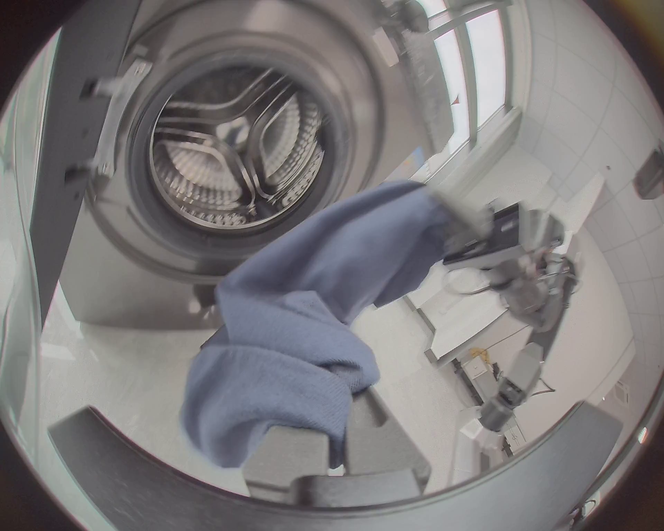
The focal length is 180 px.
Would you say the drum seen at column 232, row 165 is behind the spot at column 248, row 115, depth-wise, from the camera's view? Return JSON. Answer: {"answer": true}
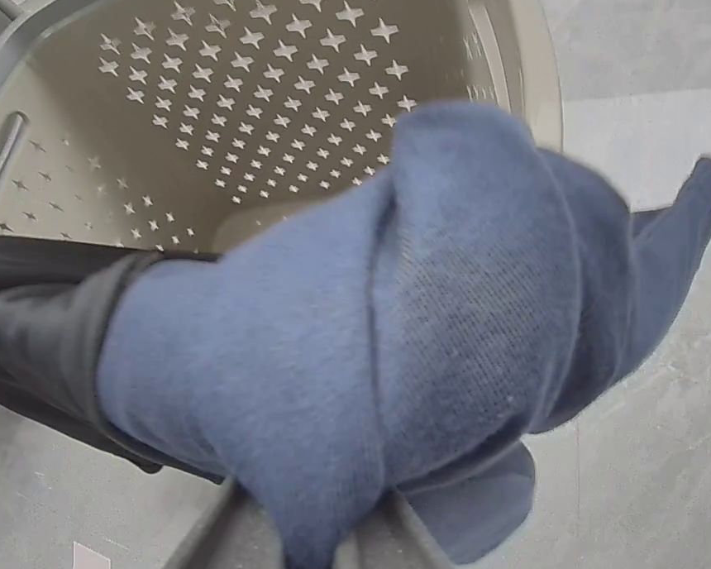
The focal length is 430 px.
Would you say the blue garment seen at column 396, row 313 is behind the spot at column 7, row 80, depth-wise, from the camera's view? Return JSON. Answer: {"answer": false}
